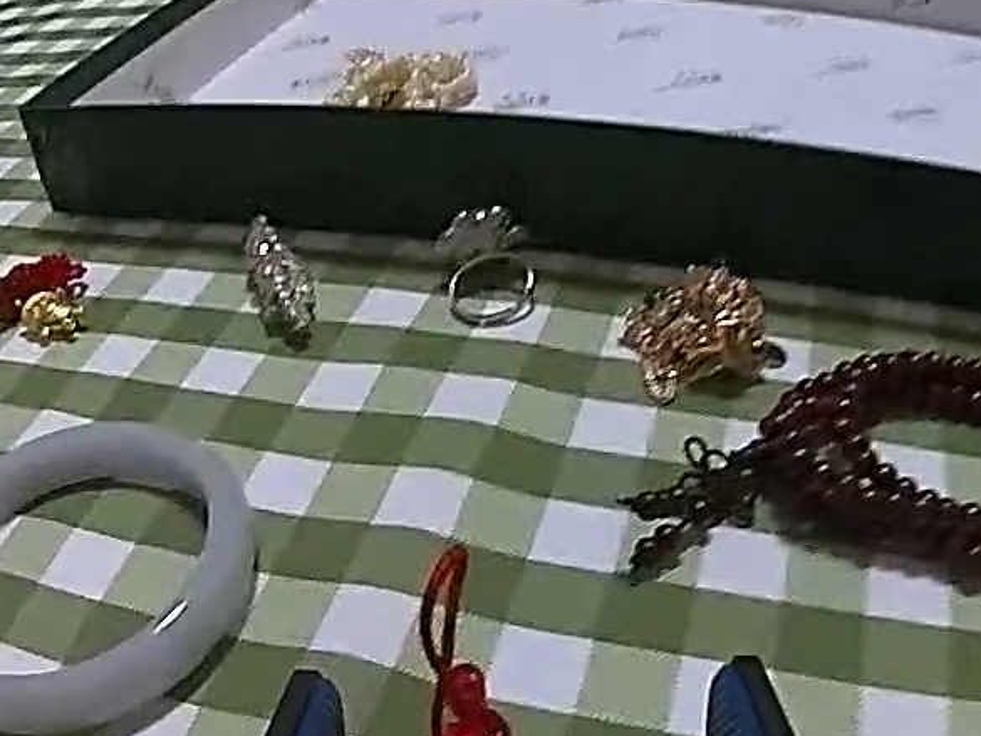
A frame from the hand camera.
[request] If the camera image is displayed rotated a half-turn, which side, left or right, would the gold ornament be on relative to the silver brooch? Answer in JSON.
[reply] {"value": "left"}
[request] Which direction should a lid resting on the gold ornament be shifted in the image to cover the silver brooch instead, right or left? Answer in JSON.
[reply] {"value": "left"}
